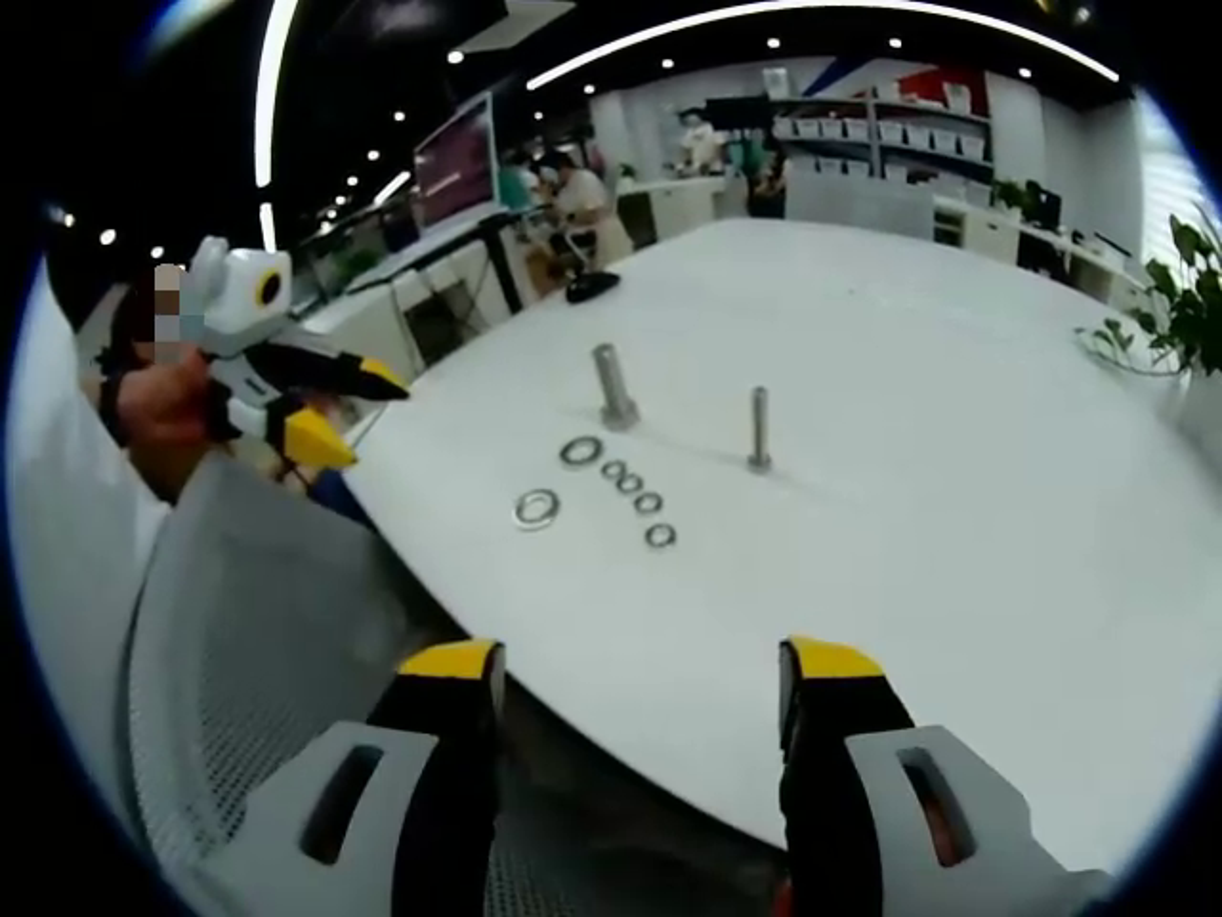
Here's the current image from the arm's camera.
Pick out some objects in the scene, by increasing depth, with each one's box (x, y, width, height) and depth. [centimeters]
- metal washer: [645, 523, 33, 25], 24.2 cm
- silver metal bolt: [748, 386, 23, 88], 26.0 cm
- metal washer: [634, 491, 29, 25], 26.5 cm
- metal washer: [514, 489, 45, 42], 27.8 cm
- metal washer: [559, 436, 44, 32], 31.9 cm
- silver metal bolt: [592, 344, 48, 88], 32.4 cm
- black computer mouse: [565, 271, 56, 33], 59.9 cm
- large monitor: [414, 94, 82, 137], 62.4 cm
- gray mesh chair: [785, 170, 149, 71], 76.3 cm

